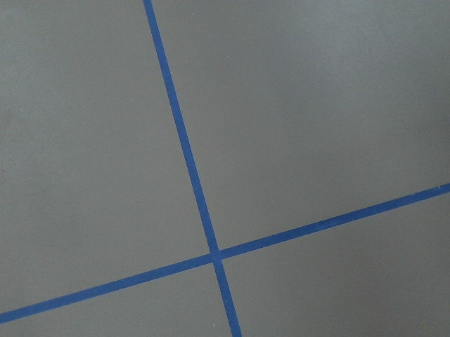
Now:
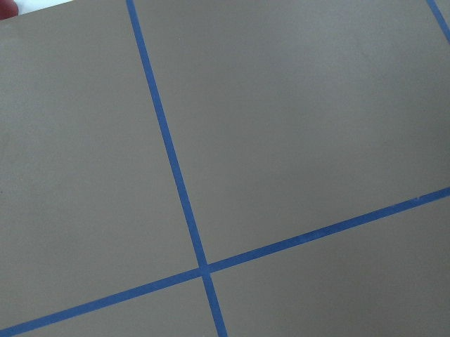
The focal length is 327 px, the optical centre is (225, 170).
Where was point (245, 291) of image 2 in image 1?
[257, 279]
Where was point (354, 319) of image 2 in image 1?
[369, 309]
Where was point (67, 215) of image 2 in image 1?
[73, 196]
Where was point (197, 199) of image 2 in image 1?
[209, 182]
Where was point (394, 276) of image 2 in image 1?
[411, 266]
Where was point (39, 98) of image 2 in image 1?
[43, 73]
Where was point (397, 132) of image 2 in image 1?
[419, 118]
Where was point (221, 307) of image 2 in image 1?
[232, 295]
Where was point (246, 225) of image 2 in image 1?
[259, 211]
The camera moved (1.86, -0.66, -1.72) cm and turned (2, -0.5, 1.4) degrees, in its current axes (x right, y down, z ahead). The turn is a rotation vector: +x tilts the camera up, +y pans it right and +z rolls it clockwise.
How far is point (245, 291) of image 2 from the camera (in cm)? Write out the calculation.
Same point in image 1: (257, 279)
Lens distortion: small
Without the rotation = (257, 279) rotated by (-2, 0.5, -1.4) degrees = (263, 291)
Disparity in x = 263 - 245 = 18 px
Pixels from centre = 263 - 225 = 38 px
Depth = (focal length * move right - pixels from centre * move ahead) / disparity = (327 * 1.86 - 38 * (-1.72)) / 18 = (608.22 - (-65.36)) / 18 = 673.58 / 18 = 37.4 cm
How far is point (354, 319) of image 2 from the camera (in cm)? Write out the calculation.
Same point in image 1: (369, 309)
Lens distortion: small
Without the rotation = (369, 309) rotated by (-2, 0.5, -1.4) degrees = (378, 320)
Disparity in x = 378 - 354 = 24 px
Pixels from centre = 378 - 225 = 153 px
Depth = (focal length * move right - pixels from centre * move ahead) / disparity = (327 * 1.86 - 153 * (-1.72)) / 24 = (608.22 - (-263.16)) / 24 = 871.38 / 24 = 36.3 cm
